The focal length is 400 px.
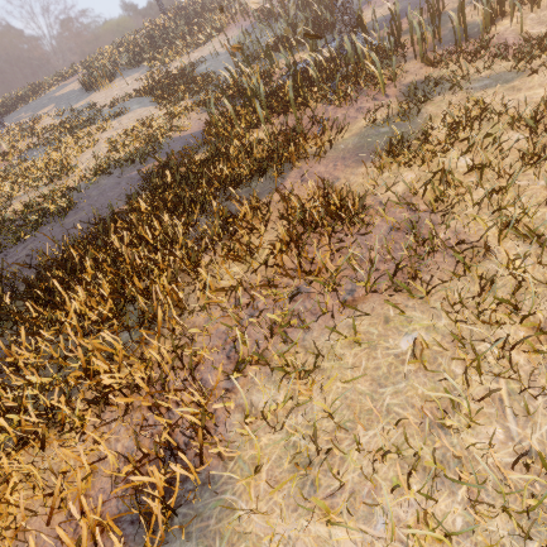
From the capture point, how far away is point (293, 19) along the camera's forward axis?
17.2 meters

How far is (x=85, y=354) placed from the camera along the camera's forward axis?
5418 mm

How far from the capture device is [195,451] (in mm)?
3964

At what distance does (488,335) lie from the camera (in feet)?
11.1

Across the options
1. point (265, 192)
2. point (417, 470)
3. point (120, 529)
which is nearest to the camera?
point (417, 470)

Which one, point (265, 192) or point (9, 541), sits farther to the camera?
point (265, 192)

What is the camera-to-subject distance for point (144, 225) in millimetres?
6946

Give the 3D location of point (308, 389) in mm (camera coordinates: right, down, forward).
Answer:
(345, 1080, 3891)

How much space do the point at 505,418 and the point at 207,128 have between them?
33.0 feet

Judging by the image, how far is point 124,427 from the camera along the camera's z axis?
14.9ft

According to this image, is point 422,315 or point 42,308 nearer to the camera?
point 422,315

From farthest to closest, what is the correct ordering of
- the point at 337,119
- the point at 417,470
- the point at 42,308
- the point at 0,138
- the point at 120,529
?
the point at 0,138, the point at 337,119, the point at 42,308, the point at 120,529, the point at 417,470

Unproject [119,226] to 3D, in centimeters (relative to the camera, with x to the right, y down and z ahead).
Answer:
(-282, -89, 758)

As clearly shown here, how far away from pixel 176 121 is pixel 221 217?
835 cm

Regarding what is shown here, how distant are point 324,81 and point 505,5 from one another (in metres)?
5.39

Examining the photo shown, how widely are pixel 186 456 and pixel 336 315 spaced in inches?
79.2

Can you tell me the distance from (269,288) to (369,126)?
448 cm

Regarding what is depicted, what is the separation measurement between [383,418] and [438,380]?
22.8 inches

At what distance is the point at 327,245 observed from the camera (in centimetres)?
517

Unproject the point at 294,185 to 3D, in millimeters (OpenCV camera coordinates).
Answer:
(390, -1565, 6956)

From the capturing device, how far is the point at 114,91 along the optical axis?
23.3m

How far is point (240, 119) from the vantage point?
10.3 metres

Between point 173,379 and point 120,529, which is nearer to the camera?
point 120,529
